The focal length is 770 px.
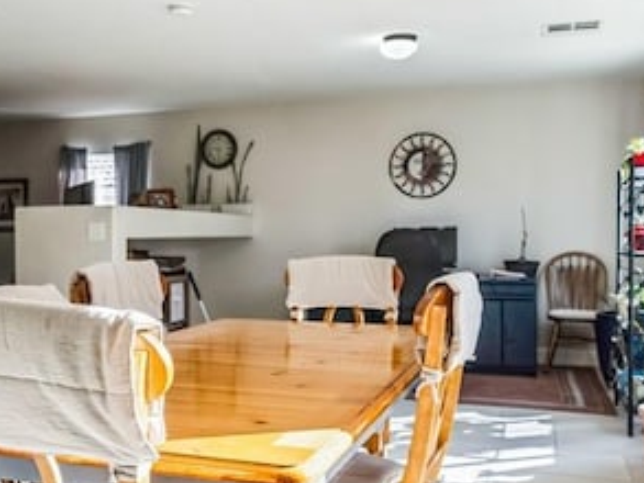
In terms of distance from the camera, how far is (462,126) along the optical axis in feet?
22.6

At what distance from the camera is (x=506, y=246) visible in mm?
6888

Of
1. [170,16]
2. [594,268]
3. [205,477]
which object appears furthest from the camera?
[594,268]

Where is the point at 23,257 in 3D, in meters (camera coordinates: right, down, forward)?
(-1.97, 0.11, 4.83)

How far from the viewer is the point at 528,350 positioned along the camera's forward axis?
6244 mm

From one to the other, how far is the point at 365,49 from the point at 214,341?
119 inches

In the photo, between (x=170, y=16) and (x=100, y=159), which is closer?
(x=170, y=16)

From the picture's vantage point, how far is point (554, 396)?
18.0ft

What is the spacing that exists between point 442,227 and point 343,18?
3.02 m

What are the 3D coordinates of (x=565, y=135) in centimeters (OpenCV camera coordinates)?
(198, -90, 672)

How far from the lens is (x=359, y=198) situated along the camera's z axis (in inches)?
281

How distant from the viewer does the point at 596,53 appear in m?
5.51

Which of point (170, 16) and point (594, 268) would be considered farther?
point (594, 268)

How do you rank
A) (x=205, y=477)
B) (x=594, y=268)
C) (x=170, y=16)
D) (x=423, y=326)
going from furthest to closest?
(x=594, y=268) → (x=170, y=16) → (x=423, y=326) → (x=205, y=477)

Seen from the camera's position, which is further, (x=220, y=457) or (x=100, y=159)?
(x=100, y=159)

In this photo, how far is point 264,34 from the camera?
453 cm

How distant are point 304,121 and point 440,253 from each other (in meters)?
1.81

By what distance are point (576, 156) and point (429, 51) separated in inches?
83.3

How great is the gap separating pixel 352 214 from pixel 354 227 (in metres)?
0.12

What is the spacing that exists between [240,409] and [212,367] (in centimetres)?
48

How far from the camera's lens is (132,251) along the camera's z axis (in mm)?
6301

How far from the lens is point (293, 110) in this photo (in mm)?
7260

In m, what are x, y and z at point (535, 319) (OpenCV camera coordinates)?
(1.59, 0.59, 6.24)
